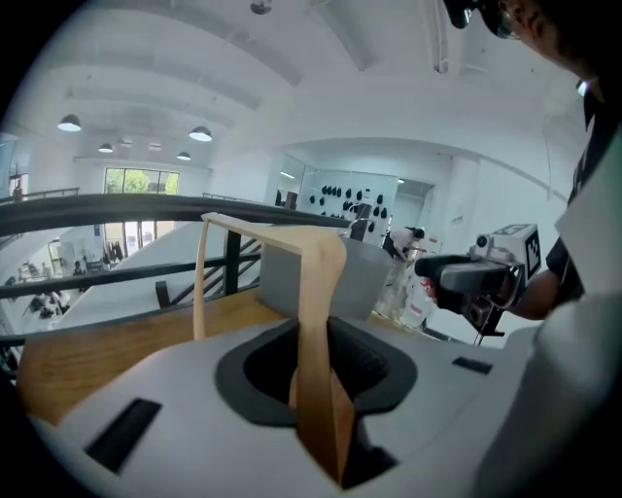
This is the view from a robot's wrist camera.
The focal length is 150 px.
Operator: What's the distance to the surface at [224, 331] from the camera position?
Robot: 0.30 metres
Operator: Seen from the camera, which is farther off, the surface at [397, 300] or the surface at [382, 241]?
Robot: The surface at [382, 241]
Operator: is the camera less than 8 metres away from the surface at [217, 123]
Yes or no?
Robot: Yes
Operator: What distance is the surface at [288, 304] from the camera at?
Robot: 0.39 metres
